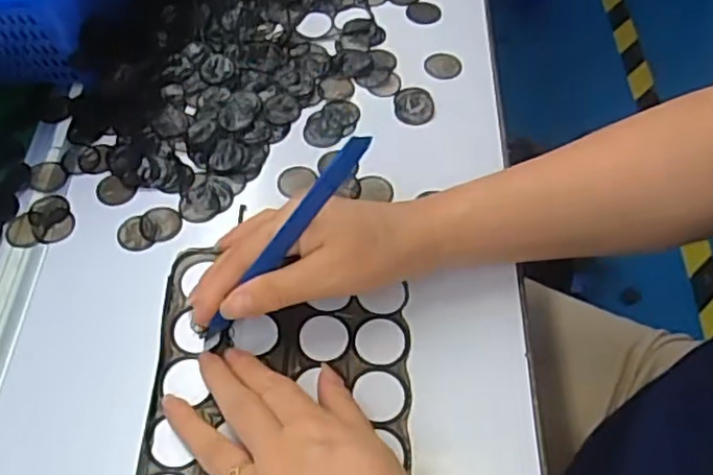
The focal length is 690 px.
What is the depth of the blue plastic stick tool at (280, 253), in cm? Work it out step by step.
Opposite edges: (369, 136), (209, 347)
Physical size across the view ≈ 14.2 cm
Size in pixels = √((369 − 209)² + (347 − 136)²) = 265 px
Distance = focal length × physical size / size in pixels = 690 × 14.2 / 265 = 37.0 cm
